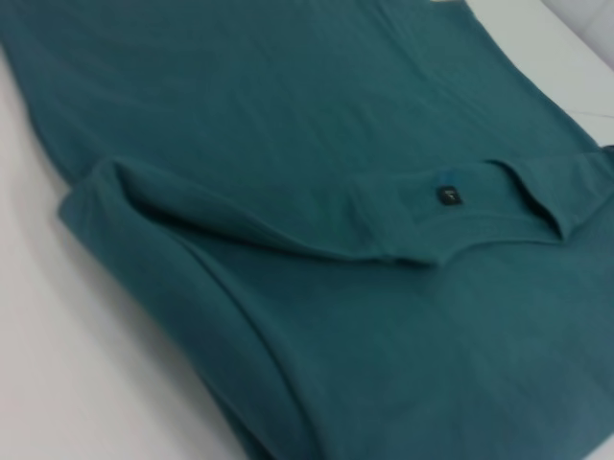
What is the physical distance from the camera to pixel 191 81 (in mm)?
352

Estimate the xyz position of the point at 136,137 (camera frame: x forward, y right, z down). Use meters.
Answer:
(0.297, -0.083, -0.049)

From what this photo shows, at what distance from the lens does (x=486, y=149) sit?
0.47m

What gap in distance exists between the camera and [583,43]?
2.874 ft

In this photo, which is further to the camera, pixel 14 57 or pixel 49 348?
pixel 14 57

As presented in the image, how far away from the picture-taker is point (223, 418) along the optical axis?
0.715 ft

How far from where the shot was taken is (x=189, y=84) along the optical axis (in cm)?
34.9

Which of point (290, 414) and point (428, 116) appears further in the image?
point (428, 116)

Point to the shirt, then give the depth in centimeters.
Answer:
(336, 143), 37.7 centimeters

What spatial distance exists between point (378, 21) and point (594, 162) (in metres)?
0.24

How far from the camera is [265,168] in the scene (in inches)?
12.73

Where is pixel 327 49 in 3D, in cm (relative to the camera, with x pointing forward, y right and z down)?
(46.8, 2.2, -14.7)

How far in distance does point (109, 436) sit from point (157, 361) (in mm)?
33

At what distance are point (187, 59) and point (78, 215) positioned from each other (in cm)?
15.7

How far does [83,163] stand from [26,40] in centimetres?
9.4

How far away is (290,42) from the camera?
0.45m

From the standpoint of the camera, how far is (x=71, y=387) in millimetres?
199

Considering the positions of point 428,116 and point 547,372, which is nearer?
point 547,372
